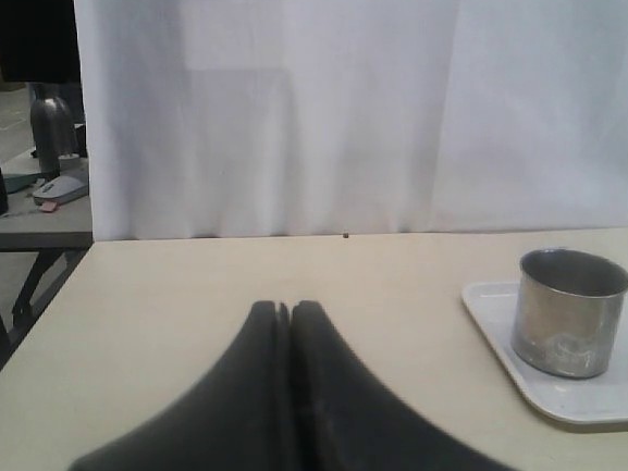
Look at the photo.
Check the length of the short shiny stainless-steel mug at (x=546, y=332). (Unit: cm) 10.1
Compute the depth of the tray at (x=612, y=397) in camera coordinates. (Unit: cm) 41.2
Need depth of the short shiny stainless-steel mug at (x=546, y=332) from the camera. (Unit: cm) 41.8
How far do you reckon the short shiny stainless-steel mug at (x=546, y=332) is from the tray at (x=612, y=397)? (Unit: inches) 2.7
